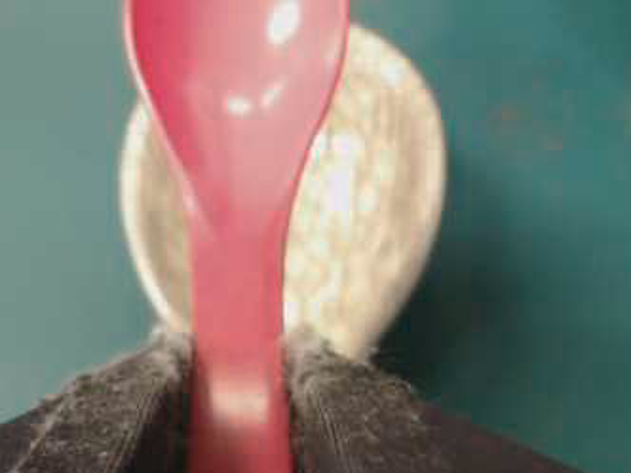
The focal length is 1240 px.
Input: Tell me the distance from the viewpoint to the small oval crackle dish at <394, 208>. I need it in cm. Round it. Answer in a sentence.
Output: From the lens, the small oval crackle dish at <394, 208> is about 25 cm away.
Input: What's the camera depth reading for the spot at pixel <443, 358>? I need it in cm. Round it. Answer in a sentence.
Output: The distance between the camera and the spot at pixel <443, 358> comes out to 25 cm.
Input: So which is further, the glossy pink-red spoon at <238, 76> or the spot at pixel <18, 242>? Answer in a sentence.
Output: Ranking the glossy pink-red spoon at <238, 76> and the spot at pixel <18, 242> by depth, the farther comes out as the spot at pixel <18, 242>.
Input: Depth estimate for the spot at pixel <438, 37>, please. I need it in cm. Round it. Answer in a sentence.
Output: From the viewpoint of this photo, the spot at pixel <438, 37> is 30 cm away.
